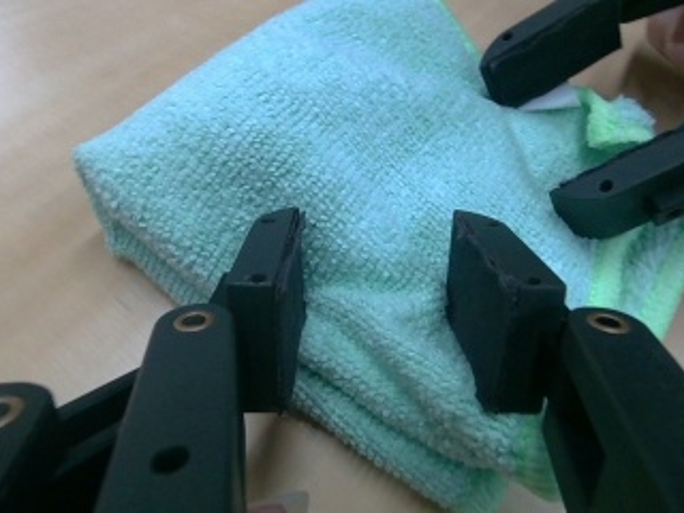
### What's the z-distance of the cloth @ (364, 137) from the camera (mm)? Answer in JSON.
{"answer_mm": 108}

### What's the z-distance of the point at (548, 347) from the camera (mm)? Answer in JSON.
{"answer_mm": 72}

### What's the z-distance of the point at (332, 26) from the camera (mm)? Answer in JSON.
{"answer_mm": 122}

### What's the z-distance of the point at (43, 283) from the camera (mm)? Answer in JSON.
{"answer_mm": 110}

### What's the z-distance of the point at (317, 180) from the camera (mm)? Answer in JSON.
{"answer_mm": 100}

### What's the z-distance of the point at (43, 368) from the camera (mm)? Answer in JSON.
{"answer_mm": 100}

